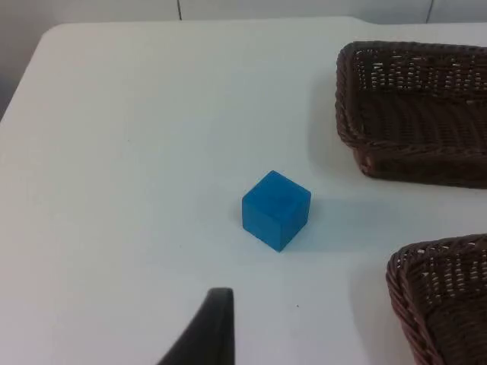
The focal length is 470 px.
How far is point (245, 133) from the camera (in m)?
0.577
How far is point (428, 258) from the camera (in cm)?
39.1
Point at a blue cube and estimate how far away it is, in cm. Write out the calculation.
Pixel: (275, 211)
Edges: (256, 236), (293, 183)
Size in the image = sqrt((293 - 256)^2 + (236 - 183)^2) = 65 px
Real size ≈ 6.6 cm
Depth = focal length * real size / size in the image = 470 * 6.6 / 65 = 47.7 cm
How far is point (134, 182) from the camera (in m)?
0.528
